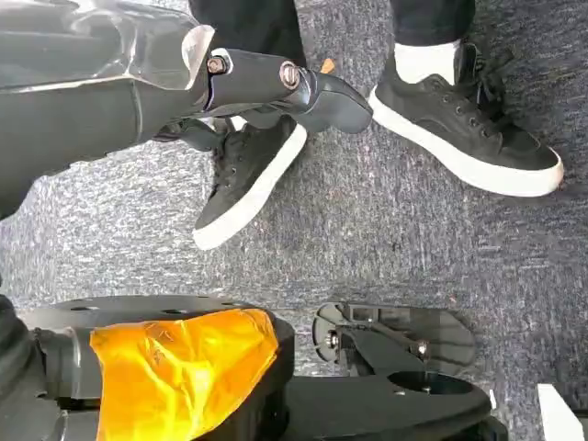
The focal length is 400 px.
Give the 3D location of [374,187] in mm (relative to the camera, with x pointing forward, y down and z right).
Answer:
(722, -58, 141)

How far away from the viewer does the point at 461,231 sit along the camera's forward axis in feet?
2.167

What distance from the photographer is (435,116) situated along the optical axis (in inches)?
23.64

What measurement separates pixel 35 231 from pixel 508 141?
1067mm

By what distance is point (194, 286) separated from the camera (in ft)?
2.631

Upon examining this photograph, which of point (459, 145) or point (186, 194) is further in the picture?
point (186, 194)

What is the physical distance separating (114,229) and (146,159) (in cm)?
18.0

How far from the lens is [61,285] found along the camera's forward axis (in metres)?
0.925

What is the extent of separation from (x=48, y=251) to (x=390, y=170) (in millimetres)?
846

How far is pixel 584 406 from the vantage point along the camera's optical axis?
566 mm

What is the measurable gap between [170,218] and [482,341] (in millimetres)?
629

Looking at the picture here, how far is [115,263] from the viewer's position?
881mm

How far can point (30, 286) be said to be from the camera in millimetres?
959

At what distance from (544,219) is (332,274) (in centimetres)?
33.4

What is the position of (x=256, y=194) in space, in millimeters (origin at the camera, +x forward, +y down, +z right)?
(664, -44, -63)

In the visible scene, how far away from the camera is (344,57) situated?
2.593 feet

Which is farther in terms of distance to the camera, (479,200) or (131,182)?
(131,182)

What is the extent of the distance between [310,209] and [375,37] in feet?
1.159

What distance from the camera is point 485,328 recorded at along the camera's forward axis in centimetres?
62.2

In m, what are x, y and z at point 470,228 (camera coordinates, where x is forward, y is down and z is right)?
(0.657, 0.012, 0.279)

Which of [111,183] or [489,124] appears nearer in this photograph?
[489,124]
